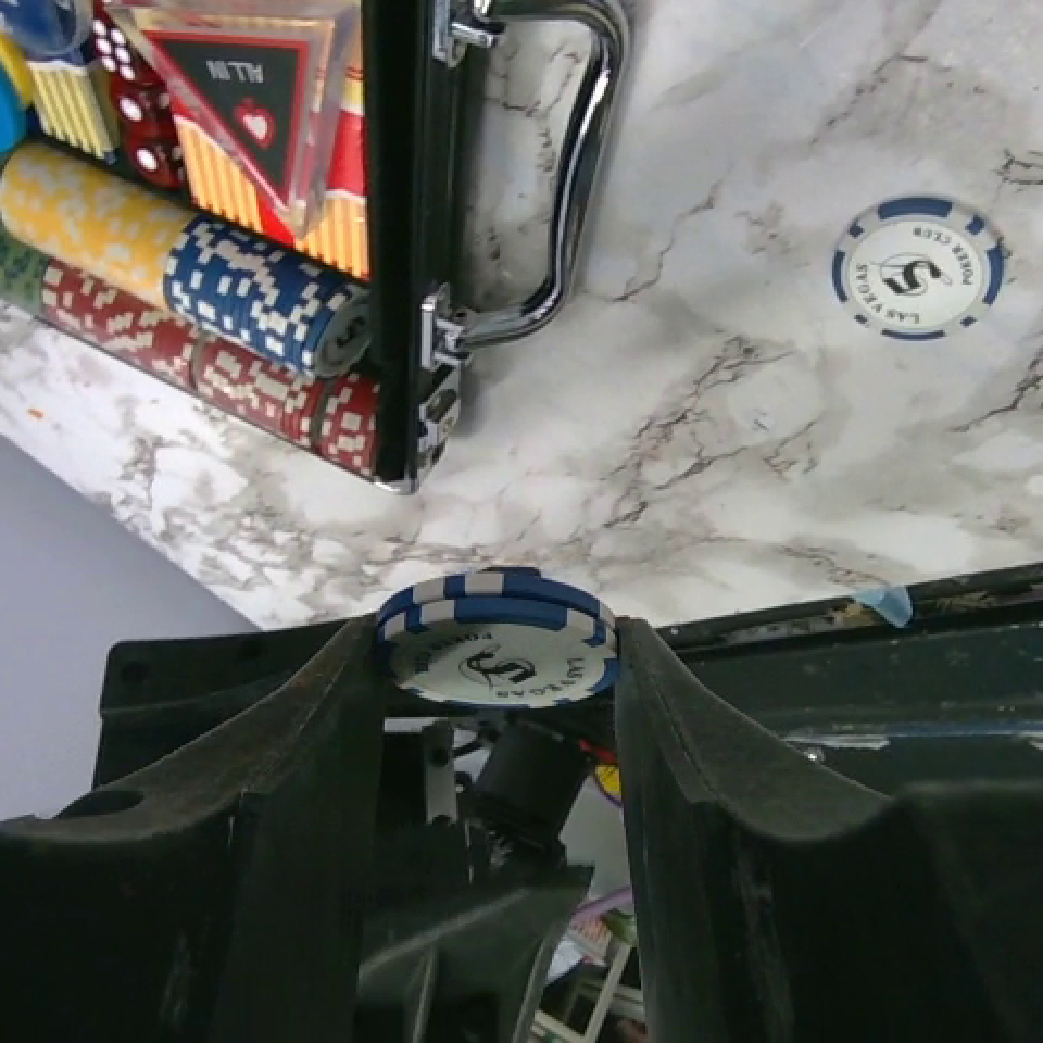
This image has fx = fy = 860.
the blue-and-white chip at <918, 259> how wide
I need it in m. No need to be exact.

0.04 meters

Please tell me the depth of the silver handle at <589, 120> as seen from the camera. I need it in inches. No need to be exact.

8 inches

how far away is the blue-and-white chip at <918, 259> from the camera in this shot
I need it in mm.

211 millimeters

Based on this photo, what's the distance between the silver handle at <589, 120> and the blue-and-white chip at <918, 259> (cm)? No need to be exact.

9 centimeters

